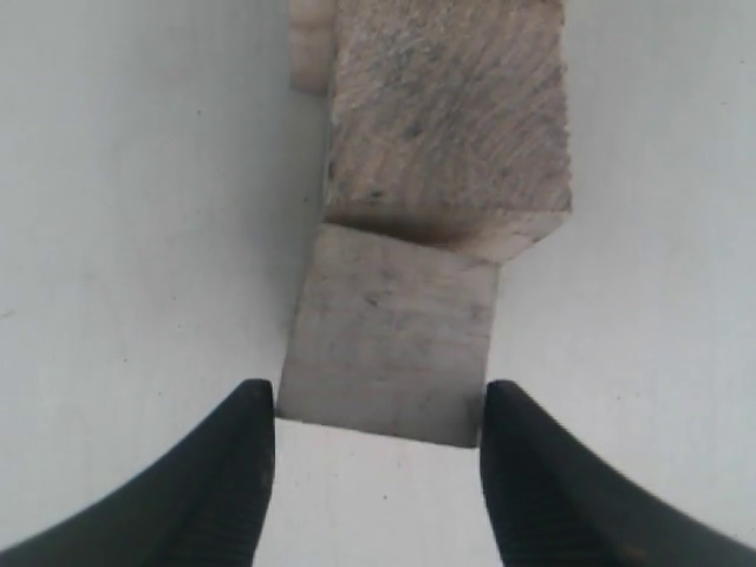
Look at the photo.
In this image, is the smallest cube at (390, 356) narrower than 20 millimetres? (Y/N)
N.

